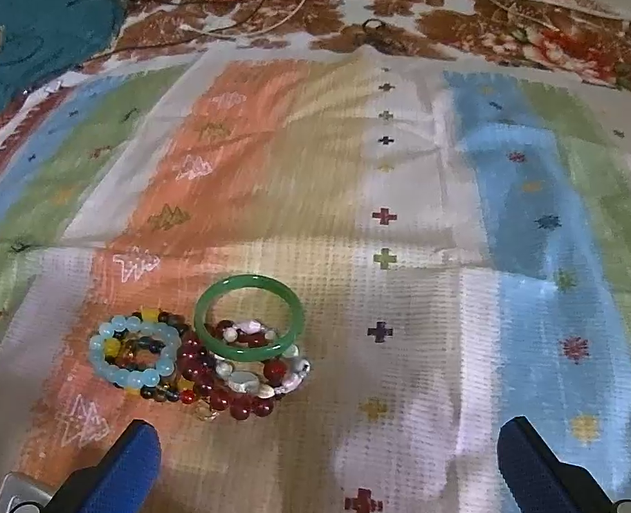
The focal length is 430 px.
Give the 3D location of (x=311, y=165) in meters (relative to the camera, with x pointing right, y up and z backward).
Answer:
(-0.005, 0.086, -0.398)

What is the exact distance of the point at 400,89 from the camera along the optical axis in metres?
0.494

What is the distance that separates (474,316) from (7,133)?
728 mm

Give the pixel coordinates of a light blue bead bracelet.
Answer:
(133,356)

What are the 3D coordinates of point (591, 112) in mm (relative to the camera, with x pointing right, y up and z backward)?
(385, 219, -490)

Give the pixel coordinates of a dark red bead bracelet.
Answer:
[226, 387]

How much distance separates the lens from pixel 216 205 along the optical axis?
36.9 centimetres

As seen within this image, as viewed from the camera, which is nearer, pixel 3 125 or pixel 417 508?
pixel 417 508

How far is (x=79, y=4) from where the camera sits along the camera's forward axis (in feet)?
2.400

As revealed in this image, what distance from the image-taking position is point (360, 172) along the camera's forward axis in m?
0.384

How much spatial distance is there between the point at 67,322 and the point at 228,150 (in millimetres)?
233

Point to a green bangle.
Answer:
(248, 320)

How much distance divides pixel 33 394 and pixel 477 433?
30.1cm

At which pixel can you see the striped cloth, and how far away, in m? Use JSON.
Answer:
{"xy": [544, 273], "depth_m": 0.291}

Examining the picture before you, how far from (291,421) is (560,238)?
0.847ft

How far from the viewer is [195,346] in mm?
263

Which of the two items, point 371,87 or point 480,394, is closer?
point 480,394

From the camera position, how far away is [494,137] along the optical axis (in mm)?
427

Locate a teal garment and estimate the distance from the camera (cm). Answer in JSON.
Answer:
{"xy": [39, 30], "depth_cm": 68.5}

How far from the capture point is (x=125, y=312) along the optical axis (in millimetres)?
299

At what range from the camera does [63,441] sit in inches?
8.90
